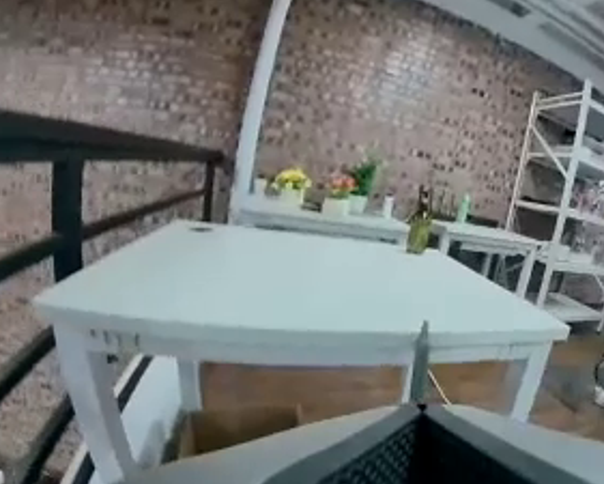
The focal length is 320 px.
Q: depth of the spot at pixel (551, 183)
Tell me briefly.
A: Somewhere near 2.19 m.
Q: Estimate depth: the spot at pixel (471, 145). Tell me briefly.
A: 2.10 m or so.
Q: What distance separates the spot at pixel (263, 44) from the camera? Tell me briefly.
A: 1.78 m.
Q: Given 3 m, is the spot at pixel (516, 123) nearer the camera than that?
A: yes
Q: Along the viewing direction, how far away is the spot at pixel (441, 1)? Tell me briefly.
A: That's 1.83 m.
